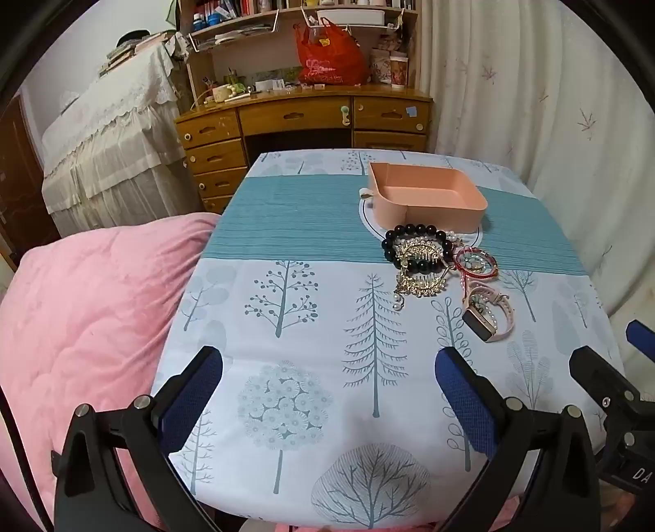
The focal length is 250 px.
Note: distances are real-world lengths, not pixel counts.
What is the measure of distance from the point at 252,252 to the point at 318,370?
190mm

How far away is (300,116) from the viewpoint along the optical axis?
0.925 m

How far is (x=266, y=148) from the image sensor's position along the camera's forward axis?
1129 mm

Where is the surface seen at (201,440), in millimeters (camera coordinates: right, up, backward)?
(-120, -157, -184)

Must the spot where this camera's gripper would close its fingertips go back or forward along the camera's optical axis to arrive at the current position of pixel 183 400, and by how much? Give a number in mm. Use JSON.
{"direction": "back", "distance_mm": 59}

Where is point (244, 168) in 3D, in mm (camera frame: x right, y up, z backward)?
(-409, 541, -1126)

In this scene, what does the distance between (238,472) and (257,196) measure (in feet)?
1.381

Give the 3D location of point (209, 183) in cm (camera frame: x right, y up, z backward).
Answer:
(-62.5, 50.4, -117.7)

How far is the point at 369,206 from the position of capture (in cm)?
39.0

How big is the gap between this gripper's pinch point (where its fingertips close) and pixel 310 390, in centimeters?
11.4

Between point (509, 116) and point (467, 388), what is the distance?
31.10 inches

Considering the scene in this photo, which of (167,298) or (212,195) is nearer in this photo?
(167,298)

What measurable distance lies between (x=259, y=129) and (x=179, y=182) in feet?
1.828

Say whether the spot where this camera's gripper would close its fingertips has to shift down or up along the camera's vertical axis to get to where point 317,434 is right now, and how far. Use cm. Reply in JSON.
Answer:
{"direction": "down", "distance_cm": 10.3}

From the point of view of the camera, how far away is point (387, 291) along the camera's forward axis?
0.931ft

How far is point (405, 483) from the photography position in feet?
0.504

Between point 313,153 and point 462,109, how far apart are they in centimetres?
54.8

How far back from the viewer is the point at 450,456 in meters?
0.163

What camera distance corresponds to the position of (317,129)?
0.974 meters

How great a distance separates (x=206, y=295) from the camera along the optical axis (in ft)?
0.969

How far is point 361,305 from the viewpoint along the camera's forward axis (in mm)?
275

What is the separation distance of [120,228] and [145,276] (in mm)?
373

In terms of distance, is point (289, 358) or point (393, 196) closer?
point (289, 358)

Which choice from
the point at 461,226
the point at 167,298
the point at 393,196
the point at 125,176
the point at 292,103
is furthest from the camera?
the point at 125,176

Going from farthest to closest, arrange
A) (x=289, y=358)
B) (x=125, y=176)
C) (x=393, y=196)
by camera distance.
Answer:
(x=125, y=176), (x=393, y=196), (x=289, y=358)

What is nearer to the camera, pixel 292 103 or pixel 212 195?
pixel 292 103

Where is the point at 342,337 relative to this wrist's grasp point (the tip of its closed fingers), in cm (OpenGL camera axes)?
(1.7, -2.7, -12.1)
